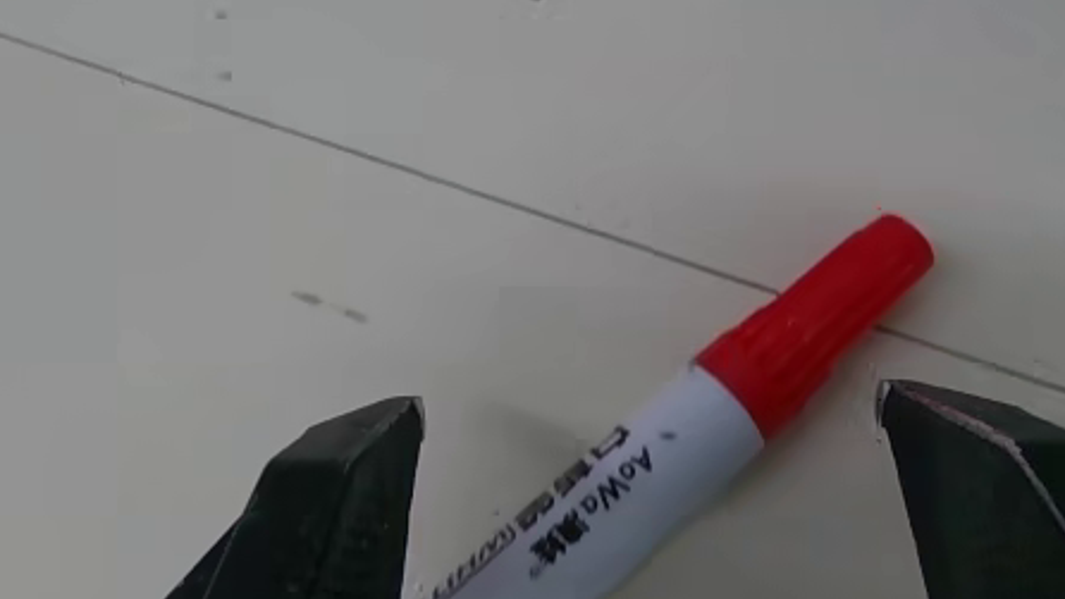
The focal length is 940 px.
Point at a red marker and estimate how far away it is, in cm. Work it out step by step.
Position in the image: (579, 540)
Opposite edges: (595, 448), (672, 530)
Size in pixels = sqrt((672 - 595)^2 + (530 - 448)^2) = 112 px
Actual size: about 1.4 cm
Distance from the camera = focal length * actual size / size in pixels = 940 * 1.4 / 112 = 11.8 cm
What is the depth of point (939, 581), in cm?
9.3
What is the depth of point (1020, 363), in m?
0.13
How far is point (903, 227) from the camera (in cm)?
12.8
